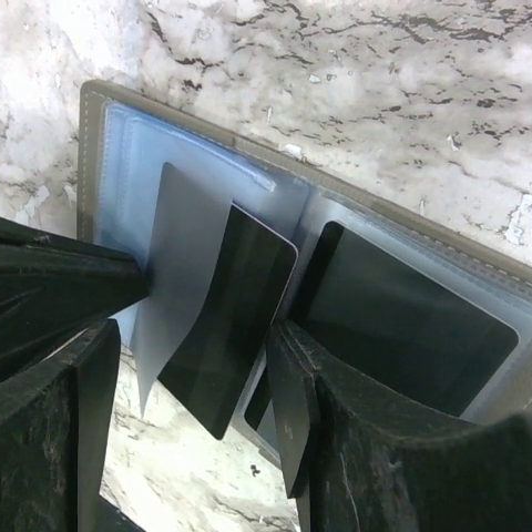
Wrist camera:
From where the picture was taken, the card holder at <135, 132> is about 161 mm away.
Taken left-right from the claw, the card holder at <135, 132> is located 20 mm left.
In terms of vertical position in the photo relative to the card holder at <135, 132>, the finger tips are further down.
